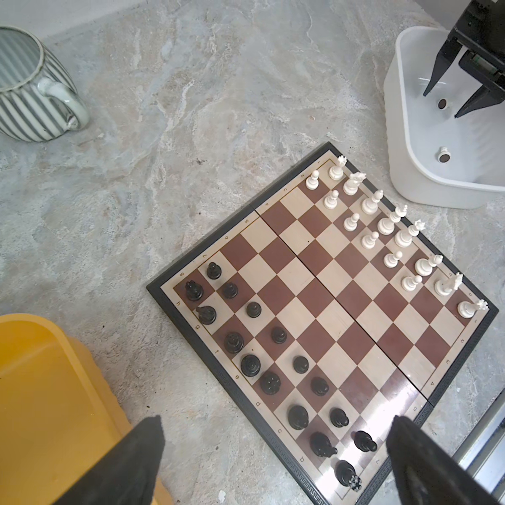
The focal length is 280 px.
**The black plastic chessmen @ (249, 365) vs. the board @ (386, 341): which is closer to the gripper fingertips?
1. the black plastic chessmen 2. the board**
1

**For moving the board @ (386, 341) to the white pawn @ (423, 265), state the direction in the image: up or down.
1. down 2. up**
2

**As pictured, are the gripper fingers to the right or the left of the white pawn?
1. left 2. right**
1

